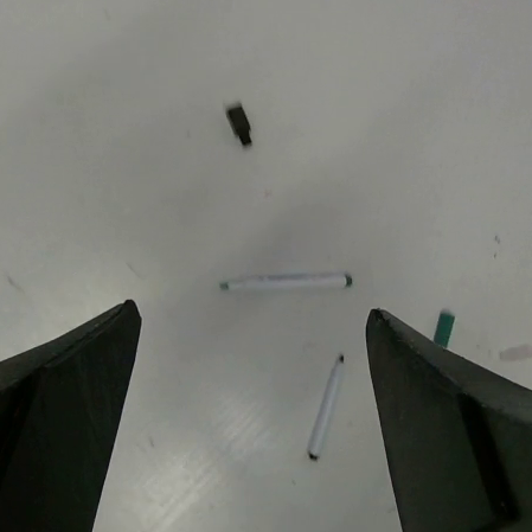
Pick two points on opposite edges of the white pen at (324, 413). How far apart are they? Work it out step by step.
True size ≈ 8.9 cm
Opposite edges: (311, 458), (342, 355)
Apparent size = √((342 − 311)² + (458 − 355)²) = 108 px
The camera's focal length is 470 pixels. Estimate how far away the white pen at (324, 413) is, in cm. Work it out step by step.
Depth = focal length × true size ÷ apparent size = 470 × 8.9 ÷ 108 = 38.7 cm
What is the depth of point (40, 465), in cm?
8.8
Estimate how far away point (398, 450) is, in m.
0.113
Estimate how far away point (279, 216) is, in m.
0.395
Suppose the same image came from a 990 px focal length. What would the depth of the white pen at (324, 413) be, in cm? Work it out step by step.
Depth = focal length × true size ÷ apparent size = 990 × 8.9 ÷ 108 = 81.6 cm
